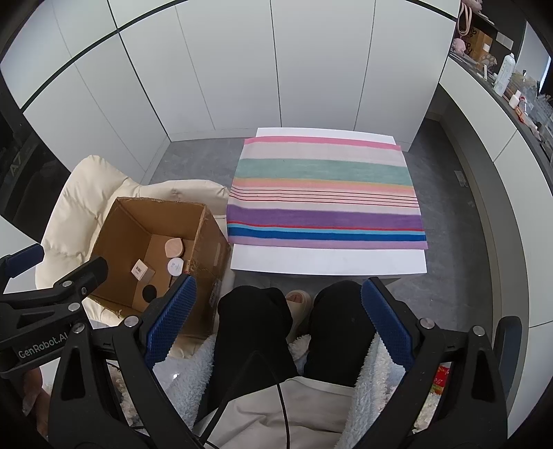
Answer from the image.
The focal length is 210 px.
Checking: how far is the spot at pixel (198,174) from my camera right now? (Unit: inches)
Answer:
51.0 inches
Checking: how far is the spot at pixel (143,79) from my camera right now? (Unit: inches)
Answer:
37.7 inches
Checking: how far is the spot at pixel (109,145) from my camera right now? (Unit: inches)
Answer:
34.5 inches
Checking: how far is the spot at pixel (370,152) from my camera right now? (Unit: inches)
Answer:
27.1 inches
